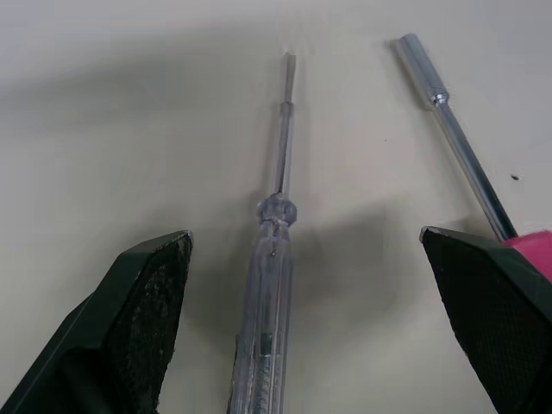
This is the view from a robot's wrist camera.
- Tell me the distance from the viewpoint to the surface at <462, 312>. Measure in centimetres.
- About 8.0 cm.
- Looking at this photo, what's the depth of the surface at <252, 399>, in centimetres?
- About 8.4 cm.
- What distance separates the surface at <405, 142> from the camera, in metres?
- About 0.129 m.
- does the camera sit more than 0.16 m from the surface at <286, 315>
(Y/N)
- N.
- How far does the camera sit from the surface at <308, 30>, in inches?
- About 5.8 in.
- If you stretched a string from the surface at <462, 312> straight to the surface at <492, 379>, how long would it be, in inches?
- About 0.6 in.
